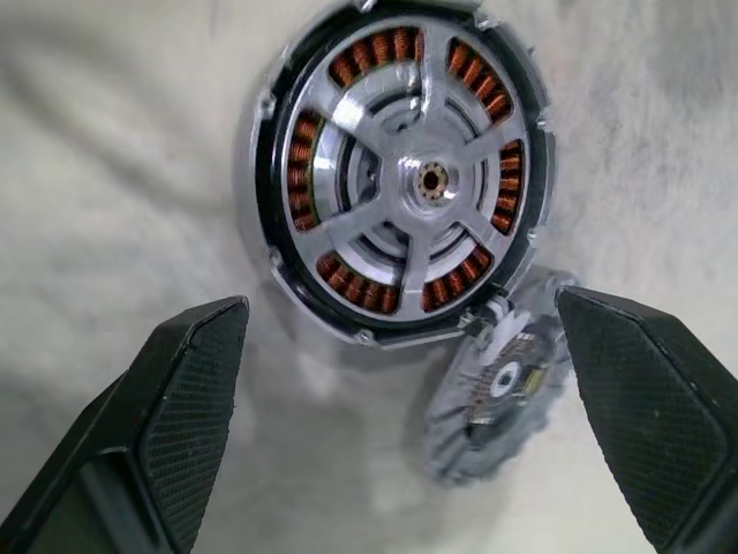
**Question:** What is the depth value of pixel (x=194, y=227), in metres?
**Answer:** 0.117 metres

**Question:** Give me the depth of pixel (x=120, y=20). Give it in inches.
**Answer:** 4.0 inches

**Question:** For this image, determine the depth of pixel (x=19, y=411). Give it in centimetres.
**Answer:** 11.0 centimetres

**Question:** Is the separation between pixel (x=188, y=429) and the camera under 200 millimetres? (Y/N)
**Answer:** Y

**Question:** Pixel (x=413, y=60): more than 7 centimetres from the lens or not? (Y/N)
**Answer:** Y

